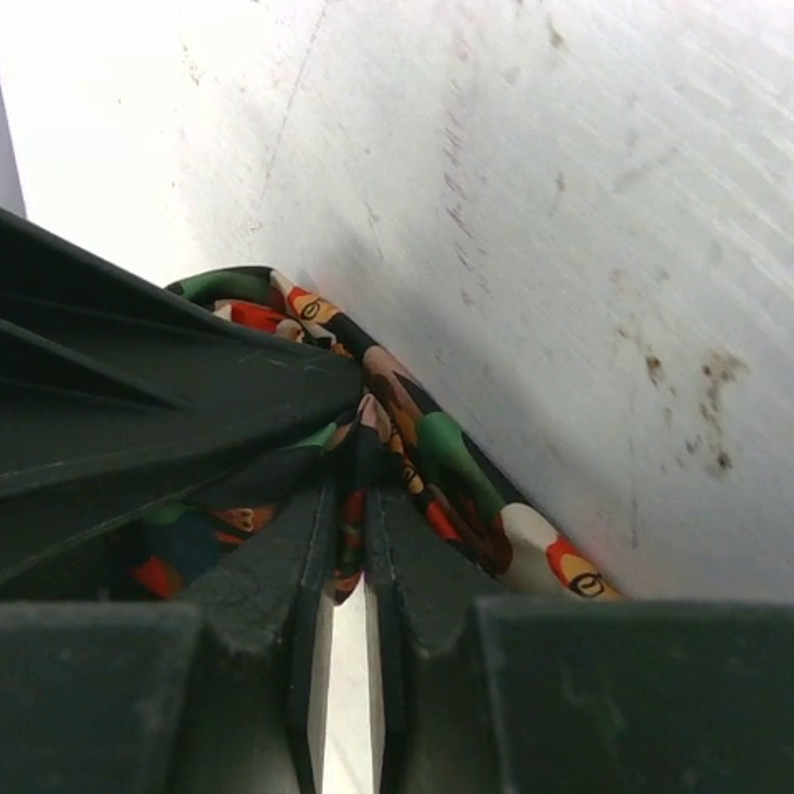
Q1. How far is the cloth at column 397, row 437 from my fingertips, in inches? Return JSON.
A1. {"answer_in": 0.8}

